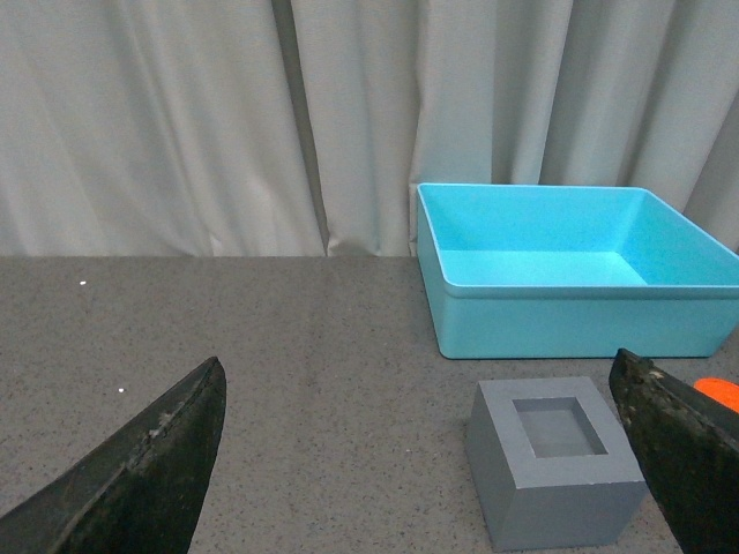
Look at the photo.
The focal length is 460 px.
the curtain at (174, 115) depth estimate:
21.6 inches.
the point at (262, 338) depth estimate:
19.9 inches.
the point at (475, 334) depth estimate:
17.9 inches.
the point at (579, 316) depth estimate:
17.5 inches.
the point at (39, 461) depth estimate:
14.7 inches.
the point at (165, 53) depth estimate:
20.1 inches.
